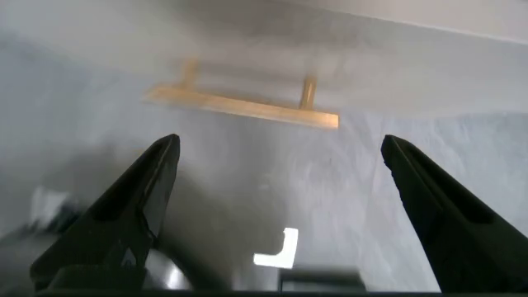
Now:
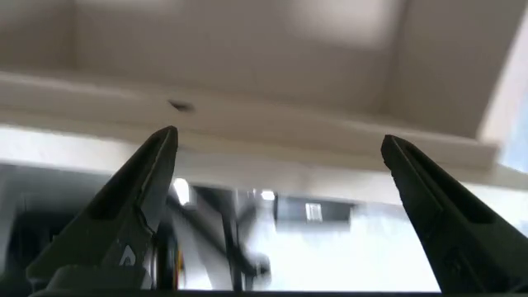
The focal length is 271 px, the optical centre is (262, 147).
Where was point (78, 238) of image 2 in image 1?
on the gripper
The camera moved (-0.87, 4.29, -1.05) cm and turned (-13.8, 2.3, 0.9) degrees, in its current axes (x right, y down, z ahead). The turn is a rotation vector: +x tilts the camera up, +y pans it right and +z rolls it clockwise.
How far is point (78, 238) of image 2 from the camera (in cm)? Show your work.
Match in image 1: it moves with the camera, so can't triangulate
Estimated depth: about 6.7 cm
